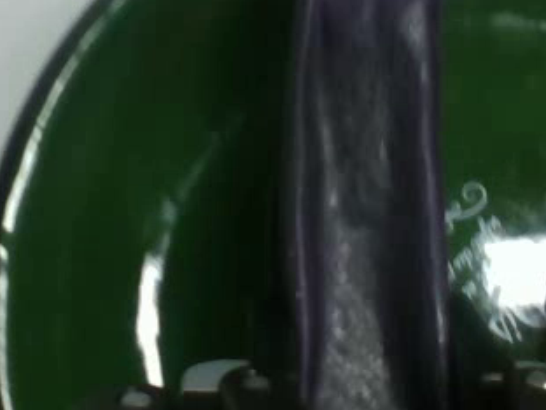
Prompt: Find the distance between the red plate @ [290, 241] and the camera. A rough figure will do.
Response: not in view

